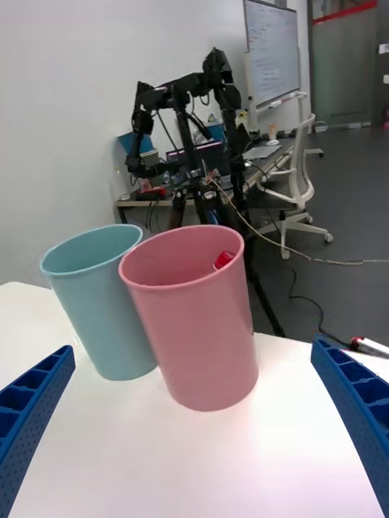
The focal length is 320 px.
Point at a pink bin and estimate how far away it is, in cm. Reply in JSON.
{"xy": [195, 324], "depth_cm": 36.9}
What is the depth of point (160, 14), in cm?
223.2
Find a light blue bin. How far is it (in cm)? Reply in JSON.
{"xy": [102, 303], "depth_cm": 45.9}
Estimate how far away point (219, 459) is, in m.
0.389
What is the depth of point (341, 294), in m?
1.881
